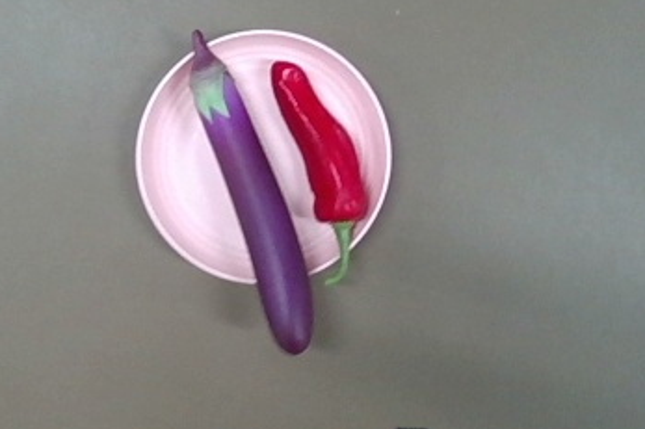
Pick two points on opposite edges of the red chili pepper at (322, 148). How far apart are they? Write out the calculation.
Physical size ≈ 14.3 cm
Edges: (300, 67), (349, 246)
Size in the image = √((349 - 300)² + (246 - 67)²) = 186 px
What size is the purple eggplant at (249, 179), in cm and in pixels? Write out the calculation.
Physical size ≈ 24.8 cm
Edges: (200, 32), (305, 347)
Size in the image = √((305 - 200)² + (347 - 32)²) = 332 px
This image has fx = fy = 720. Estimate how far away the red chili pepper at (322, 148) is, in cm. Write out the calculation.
Depth = focal length · physical size / size in the image = 720 · 14.3 / 186 = 55.4 cm
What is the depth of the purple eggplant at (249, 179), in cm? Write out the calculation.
Depth = focal length · physical size / size in the image = 720 · 24.8 / 332 = 53.8 cm
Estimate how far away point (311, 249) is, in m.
0.58
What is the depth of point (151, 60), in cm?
58.3
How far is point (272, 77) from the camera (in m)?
0.56
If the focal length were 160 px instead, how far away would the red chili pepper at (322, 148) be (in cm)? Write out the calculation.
Depth = focal length · physical size / size in the image = 160 · 14.3 / 186 = 12.3 cm
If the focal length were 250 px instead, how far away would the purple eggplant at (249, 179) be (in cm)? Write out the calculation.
Depth = focal length · physical size / size in the image = 250 · 24.8 / 332 = 18.7 cm
